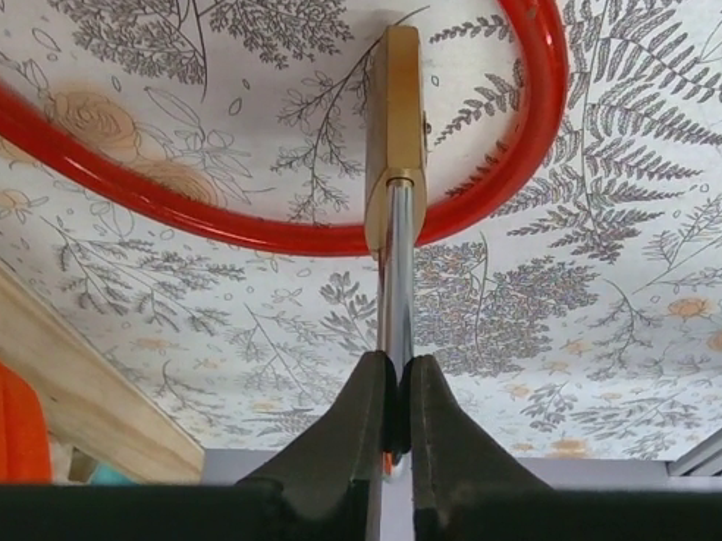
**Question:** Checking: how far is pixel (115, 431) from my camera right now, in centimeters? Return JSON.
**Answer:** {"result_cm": 41.9}

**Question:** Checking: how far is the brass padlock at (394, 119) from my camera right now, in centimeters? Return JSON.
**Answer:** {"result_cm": 16.1}

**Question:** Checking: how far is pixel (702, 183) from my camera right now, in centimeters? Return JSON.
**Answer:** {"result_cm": 22.5}

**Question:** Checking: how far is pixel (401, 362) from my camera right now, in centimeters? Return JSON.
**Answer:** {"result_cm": 13.9}

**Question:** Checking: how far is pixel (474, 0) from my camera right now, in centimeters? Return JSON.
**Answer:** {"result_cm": 16.9}

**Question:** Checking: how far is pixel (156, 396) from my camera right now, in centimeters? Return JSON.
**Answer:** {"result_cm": 46.7}

